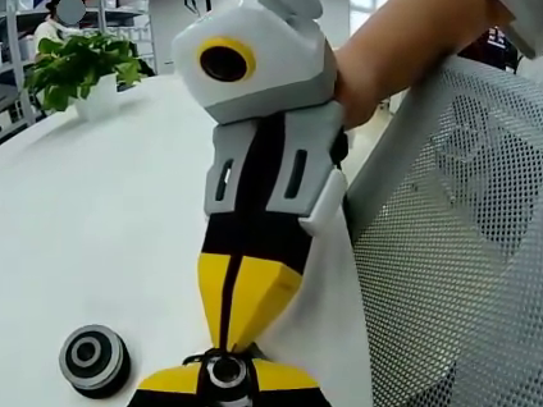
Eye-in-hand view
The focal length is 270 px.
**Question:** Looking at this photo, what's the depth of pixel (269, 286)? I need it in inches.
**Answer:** 4.2 in

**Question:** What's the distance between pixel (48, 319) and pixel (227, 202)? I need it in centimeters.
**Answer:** 15.9 cm

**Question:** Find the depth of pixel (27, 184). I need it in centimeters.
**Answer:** 31.6 cm

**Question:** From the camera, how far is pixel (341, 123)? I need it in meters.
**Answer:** 0.128 m

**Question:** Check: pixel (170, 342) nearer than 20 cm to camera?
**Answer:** yes

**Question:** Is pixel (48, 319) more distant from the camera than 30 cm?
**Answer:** no

